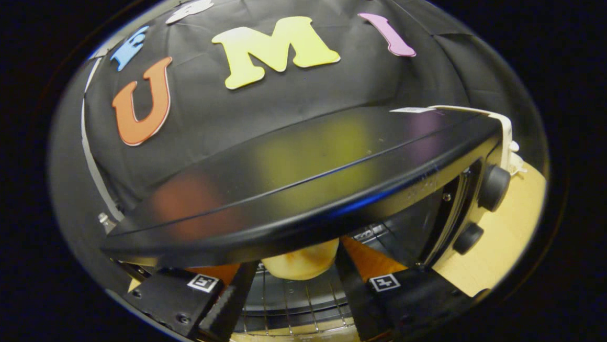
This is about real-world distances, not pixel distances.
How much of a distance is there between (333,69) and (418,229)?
0.48 meters

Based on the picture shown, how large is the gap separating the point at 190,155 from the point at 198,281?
437mm

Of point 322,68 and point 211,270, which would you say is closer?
point 211,270

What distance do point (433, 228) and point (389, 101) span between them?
0.48 meters

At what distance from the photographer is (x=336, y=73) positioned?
1.309ft

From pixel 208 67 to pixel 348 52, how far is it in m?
0.42

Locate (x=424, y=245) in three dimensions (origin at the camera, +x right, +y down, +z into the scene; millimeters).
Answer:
(100, 68, 100)

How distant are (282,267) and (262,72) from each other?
18.87 inches

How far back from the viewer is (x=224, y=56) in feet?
1.14

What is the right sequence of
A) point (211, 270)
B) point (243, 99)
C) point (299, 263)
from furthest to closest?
point (243, 99)
point (299, 263)
point (211, 270)

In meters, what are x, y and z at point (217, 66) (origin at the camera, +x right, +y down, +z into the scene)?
(-0.240, -0.346, 0.351)

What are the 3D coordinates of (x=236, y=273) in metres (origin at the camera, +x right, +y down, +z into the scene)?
(-0.041, 0.073, 0.082)

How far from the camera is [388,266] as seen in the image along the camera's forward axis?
7.9cm

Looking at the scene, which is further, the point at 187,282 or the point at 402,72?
the point at 402,72

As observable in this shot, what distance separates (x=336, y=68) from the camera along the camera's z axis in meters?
0.40

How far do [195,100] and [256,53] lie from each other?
0.756 ft

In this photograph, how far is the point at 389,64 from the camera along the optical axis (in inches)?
15.93

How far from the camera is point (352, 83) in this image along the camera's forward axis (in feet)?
1.34

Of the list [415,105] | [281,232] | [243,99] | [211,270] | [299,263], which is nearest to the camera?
[281,232]

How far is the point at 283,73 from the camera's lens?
0.39m

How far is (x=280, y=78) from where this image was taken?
388mm

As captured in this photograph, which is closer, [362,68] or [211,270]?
[211,270]

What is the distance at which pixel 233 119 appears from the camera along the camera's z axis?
15.51 inches
